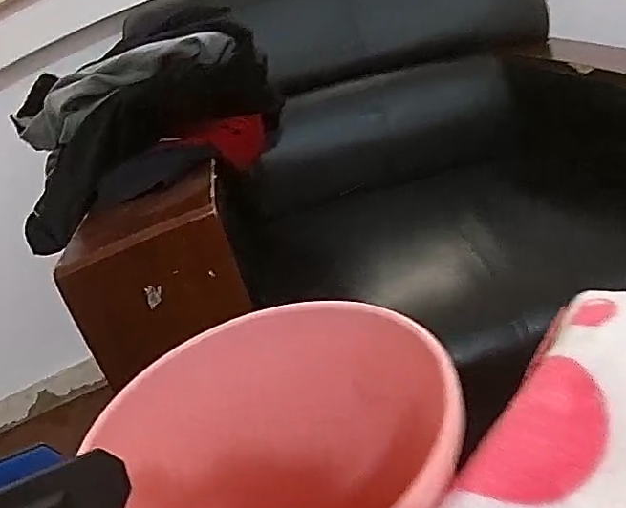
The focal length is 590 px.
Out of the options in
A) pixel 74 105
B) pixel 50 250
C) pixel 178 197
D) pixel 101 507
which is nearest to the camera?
pixel 101 507

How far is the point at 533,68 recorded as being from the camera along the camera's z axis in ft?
3.070

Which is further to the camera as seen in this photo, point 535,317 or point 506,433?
point 535,317

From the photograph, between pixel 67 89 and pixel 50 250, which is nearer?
pixel 67 89

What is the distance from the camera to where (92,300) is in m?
0.573

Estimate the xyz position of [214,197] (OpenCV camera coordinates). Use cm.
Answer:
(-10.1, -6.1, 60.2)

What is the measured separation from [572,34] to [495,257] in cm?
92.8

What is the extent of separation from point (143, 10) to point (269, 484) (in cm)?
99.8

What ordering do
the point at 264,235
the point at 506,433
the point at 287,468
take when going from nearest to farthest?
the point at 506,433, the point at 287,468, the point at 264,235

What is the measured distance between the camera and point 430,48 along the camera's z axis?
1.058m

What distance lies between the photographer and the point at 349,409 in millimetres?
400

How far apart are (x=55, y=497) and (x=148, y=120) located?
0.698m

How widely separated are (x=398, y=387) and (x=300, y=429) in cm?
9.4

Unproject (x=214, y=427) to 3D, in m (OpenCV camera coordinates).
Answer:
(-0.071, 0.118, 0.397)

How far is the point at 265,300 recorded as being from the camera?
0.820 meters

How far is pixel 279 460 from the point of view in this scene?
419mm

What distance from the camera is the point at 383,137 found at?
1.028m

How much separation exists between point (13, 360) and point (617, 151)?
4.693 feet

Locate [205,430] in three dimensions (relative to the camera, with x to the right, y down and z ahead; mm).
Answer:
(-78, 118, 393)

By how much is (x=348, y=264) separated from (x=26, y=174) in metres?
0.840

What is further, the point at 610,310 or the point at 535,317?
the point at 535,317

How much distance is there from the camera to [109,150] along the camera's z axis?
0.735m

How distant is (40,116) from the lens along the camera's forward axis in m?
0.777
